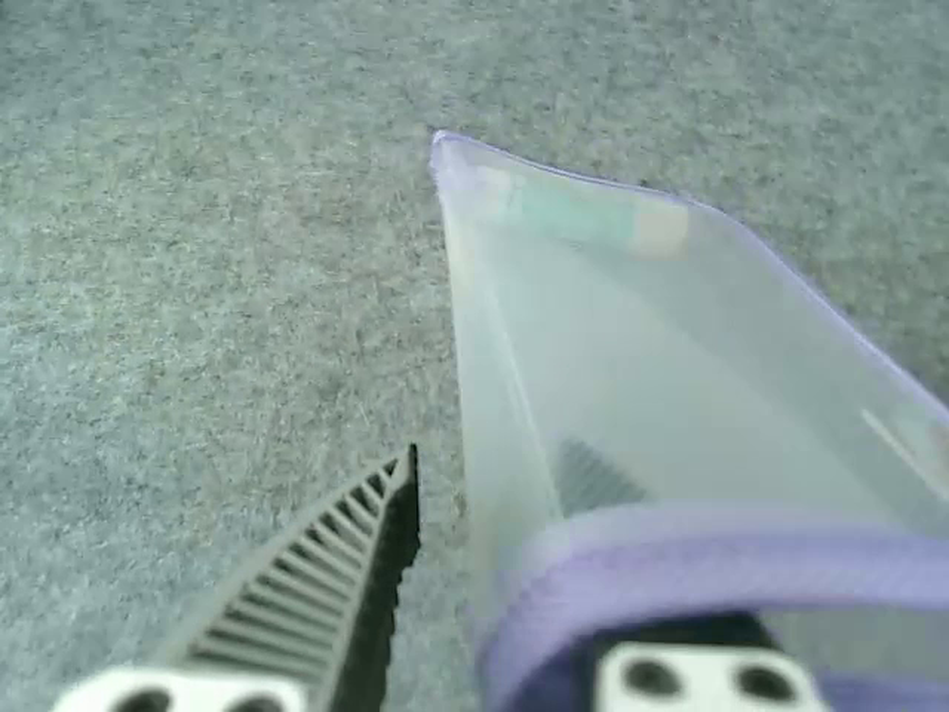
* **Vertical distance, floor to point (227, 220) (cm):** 0.0
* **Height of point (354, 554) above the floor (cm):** 14.1
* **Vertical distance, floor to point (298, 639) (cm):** 15.6
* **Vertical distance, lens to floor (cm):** 24.4
